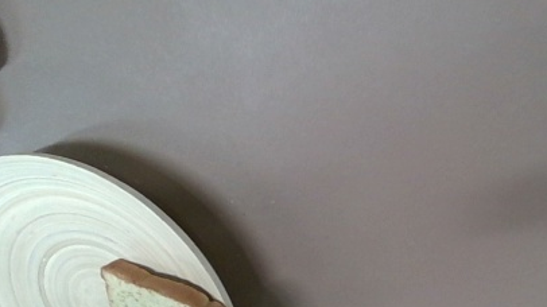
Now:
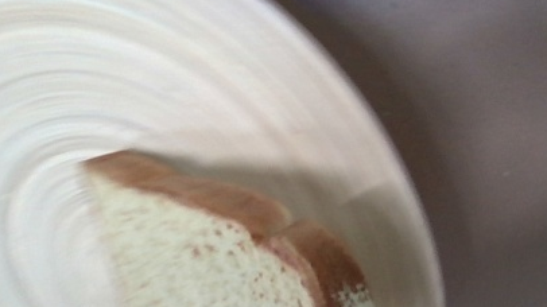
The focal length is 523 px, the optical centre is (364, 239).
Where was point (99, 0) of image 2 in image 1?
[100, 197]
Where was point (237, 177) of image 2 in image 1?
[161, 274]
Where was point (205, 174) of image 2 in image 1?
[147, 269]
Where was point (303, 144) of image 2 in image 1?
[190, 268]
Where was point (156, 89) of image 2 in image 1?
[125, 232]
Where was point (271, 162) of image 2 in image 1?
[176, 271]
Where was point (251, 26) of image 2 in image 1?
[167, 221]
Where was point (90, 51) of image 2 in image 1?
[95, 212]
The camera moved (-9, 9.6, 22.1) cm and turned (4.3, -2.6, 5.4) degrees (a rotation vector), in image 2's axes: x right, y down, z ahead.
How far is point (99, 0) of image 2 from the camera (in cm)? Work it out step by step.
Match in image 1: (100, 197)
Lens distortion: small
Corrected for the turn = (100, 197) rotated by (-4.3, 2.6, -5.4) degrees = (129, 260)
Shift in y = 260 - 0 = 260 px
Pixels from centre = 260 - 239 = 21 px
Depth = (focal length * move down - pixels from centre * move ahead) / shift = (523 * 9.6 - 21 * 22.1) / 260 = (5020.8 - 464.1) / 260 = 4556.7 / 260 = 17.5 cm
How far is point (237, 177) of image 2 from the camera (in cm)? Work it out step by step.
Match in image 1: (161, 274)
Lens distortion: small
Corrected for the turn = (161, 274) rotated by (-4.3, 2.6, -5.4) degrees = (192, 331)
Shift in y = 331 - 177 = 154 px
Pixels from centre = 331 - 239 = 92 px
Depth = (focal length * move down - pixels from centre * move ahead) / shift = (523 * 9.6 - 92 * 22.1) / 154 = (5020.8 - 2033.2) / 154 = 2987.6 / 154 = 19.4 cm
